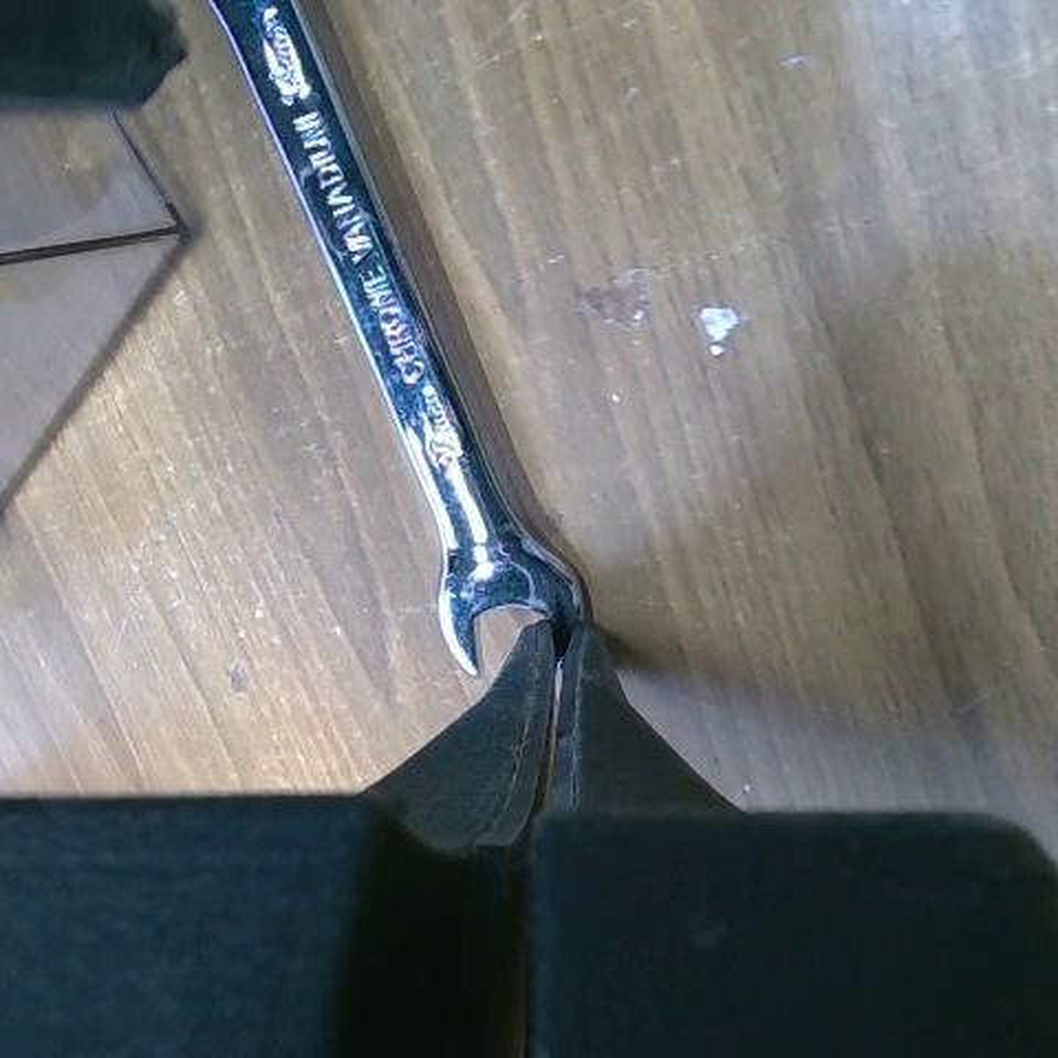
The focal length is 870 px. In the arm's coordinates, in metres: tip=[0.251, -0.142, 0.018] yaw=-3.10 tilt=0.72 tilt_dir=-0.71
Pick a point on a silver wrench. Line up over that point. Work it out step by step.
Silver wrench: pixel (494, 560)
Where the gripper would land: (584, 635)
Offset right in the image: about -0.011 m
Offset up in the image: about 0.015 m
Image right, in the arm's axes = (cos(yaw), sin(yaw)) = (cos(-3.10), sin(-3.10)) = (-0.999, -0.042)
Image up, in the arm's axes = (-sin(yaw), cos(yaw)) = (0.042, -0.999)
Move = offset right * image right + offset up * image up = -0.011 * (-0.999, -0.042) + 0.015 * (0.042, -0.999) = (0.012, -0.015) m
Goal = tip + move = (0.251, -0.142) + (0.012, -0.015) = (0.263, -0.157) m
Length of the move = sqrt(0.012^2 + (-0.015)^2) = 0.019 m
Lined up before the move (within 0.02 m)? 0.019 < 0.02, so yes
